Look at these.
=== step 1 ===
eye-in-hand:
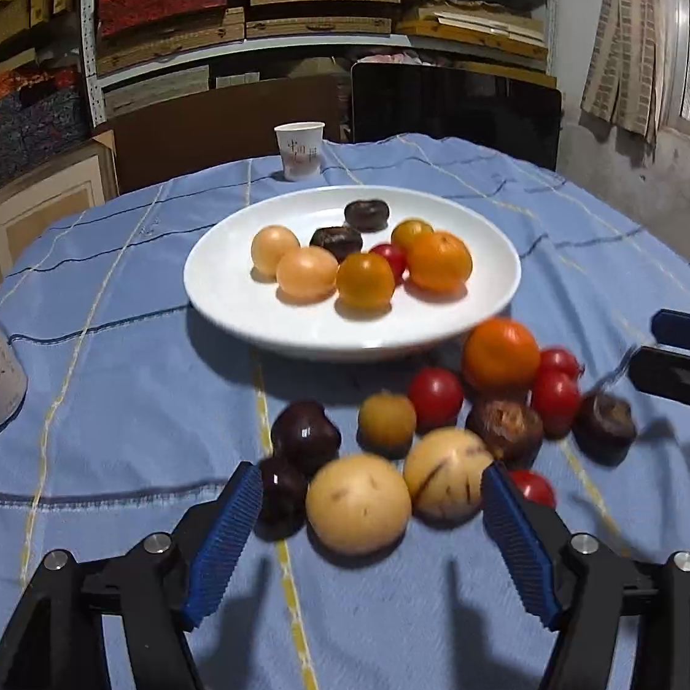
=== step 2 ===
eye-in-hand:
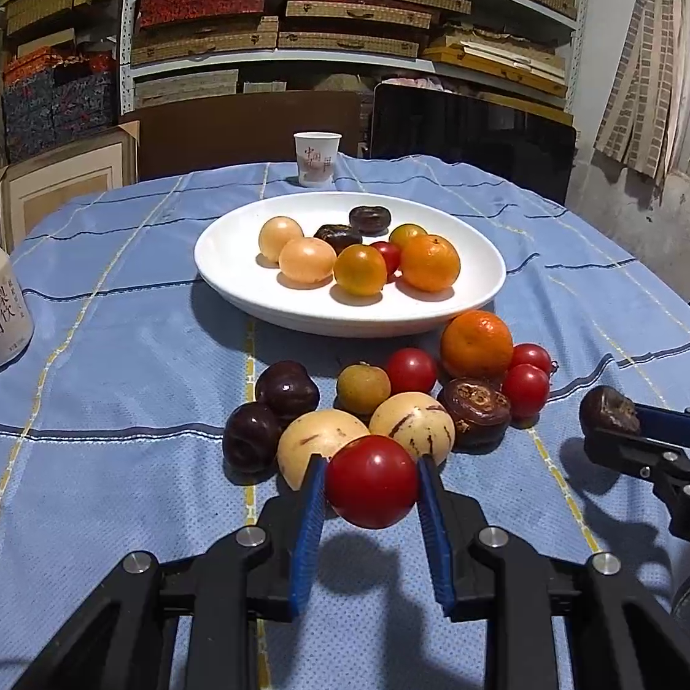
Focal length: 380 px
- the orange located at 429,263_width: 4.8 cm
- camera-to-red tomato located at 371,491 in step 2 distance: 10.6 cm
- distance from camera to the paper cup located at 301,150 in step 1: 46.1 cm
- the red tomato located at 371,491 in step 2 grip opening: 2.9 cm
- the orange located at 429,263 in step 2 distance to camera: 27.1 cm
